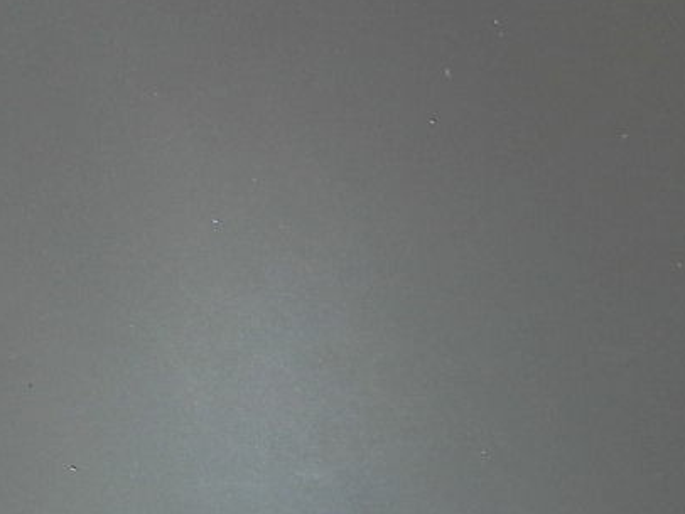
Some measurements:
If I'm looking through this camera, how far away is pixel (257, 449)?
A) 4.6 centimetres
B) 19.7 centimetres
C) 9.5 centimetres
D) 40.9 centimetres
Answer:
D
If I'm looking through this camera, how far away is pixel (230, 450)?
A) 82.2 centimetres
B) 41.4 centimetres
Answer:
B
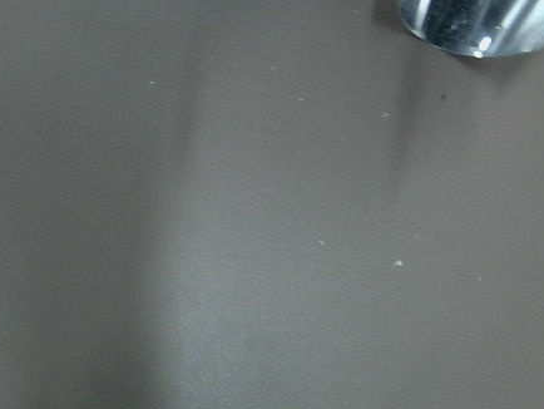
If I'm looking through this camera, how far away is pixel (146, 236)?
A) 55.8 centimetres
B) 13.1 centimetres
C) 27.0 centimetres
Answer:
C
If I'm looking through this camera, how far away is pixel (370, 67)?
A) 16.2 centimetres
B) 26.1 centimetres
Answer:
B
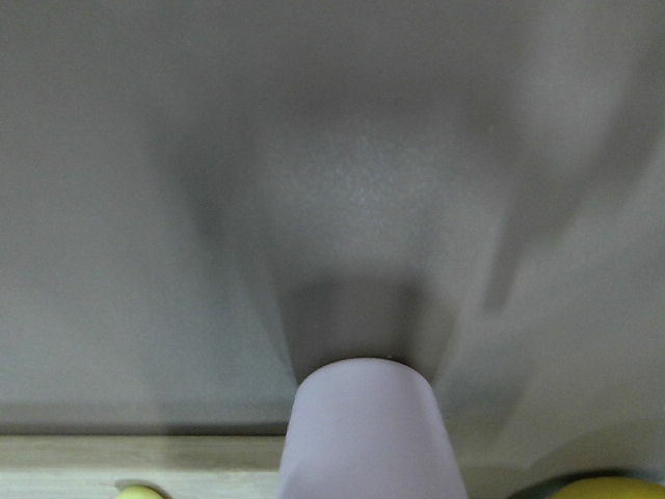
If I'm looking through this camera, how far away is pixel (607, 90)?
A) 1.3 centimetres
B) 11.6 centimetres
C) 2.8 centimetres
D) 5.7 centimetres
Answer:
B
If I'm looking through this camera, how far away is pixel (272, 139)?
A) 12.5 centimetres
B) 8.5 centimetres
Answer:
A
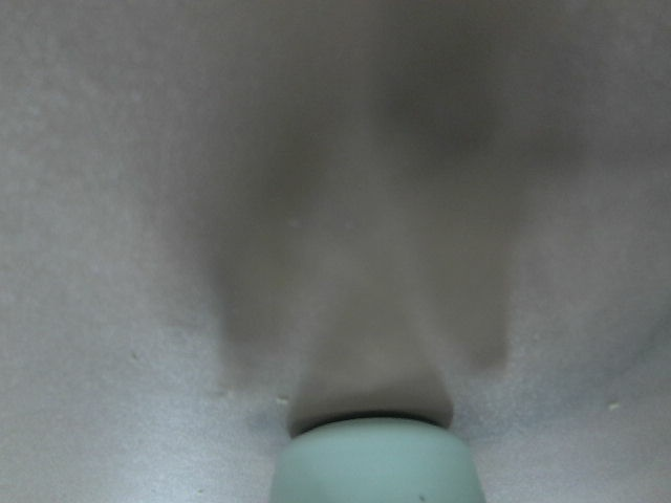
If I'm looking through this camera, how far away is pixel (336, 152)?
A) 6.3 centimetres
B) 10.2 centimetres
Answer:
A
If I'm looking through this camera, how far away is pixel (241, 466)?
A) 16.4 centimetres
B) 24.7 centimetres
Answer:
A
